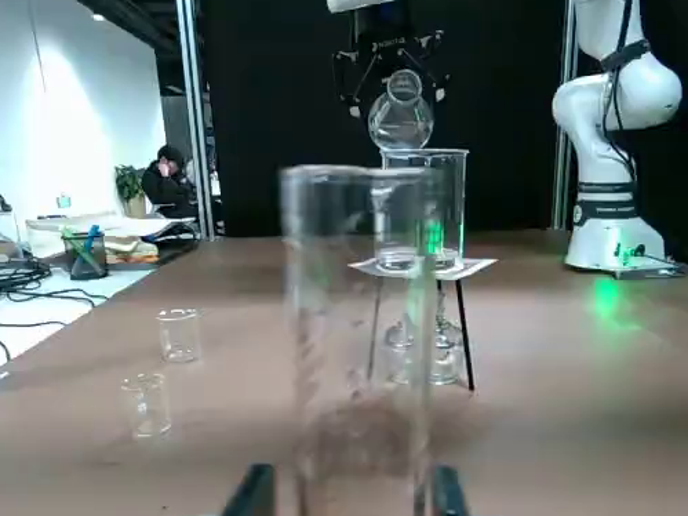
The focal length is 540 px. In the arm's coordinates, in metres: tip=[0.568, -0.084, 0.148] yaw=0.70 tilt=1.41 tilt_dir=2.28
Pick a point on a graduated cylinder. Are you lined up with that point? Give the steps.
Graduated cylinder: pixel (355, 389)
Spot straight below the gripper: (354, 488)
Gap right in the picture ≈ 0.004 m
Gap up in the picture ≈ -0.024 m (measured parallel to the ground, though from here the point appears above the landing spot)
Picture right, in the arm's axes = (cos(yaw), sin(yaw)) = (cos(0.70), sin(0.70)) = (0.765, 0.644)
Picture up, in the arm's axes = (-sin(yaw), cos(yaw)) = (-0.644, 0.765)
Move = gap right × picture right + gap up × picture up = 0.004 × (0.765, 0.644) + (-0.024) × (-0.644, 0.765) = (0.019, -0.016) m
Target = tip + move = (0.568, -0.084) + (0.019, -0.016) = (0.587, -0.100) m
Length of the move = √(0.019² + (-0.016)²) = 0.025 m
Lined up (within 0.02 m)? 0.025 ≥ 0.02, so no
